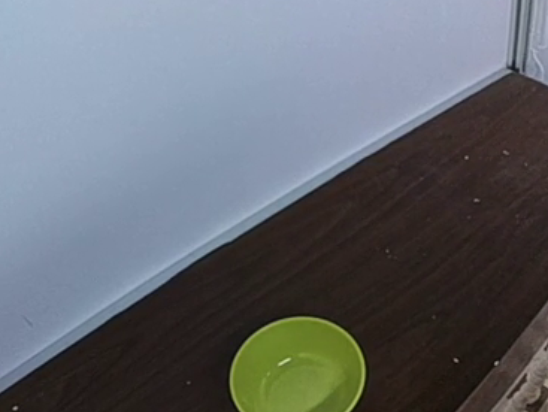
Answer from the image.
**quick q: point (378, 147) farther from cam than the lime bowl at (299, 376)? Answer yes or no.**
yes

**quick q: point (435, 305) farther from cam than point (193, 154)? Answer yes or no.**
no

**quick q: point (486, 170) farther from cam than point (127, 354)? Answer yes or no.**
yes

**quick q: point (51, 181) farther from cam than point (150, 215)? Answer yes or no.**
no

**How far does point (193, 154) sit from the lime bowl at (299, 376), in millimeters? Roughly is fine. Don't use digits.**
two hundred sixty-six millimetres

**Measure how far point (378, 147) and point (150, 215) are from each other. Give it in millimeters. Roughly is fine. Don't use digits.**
three hundred twenty-eight millimetres

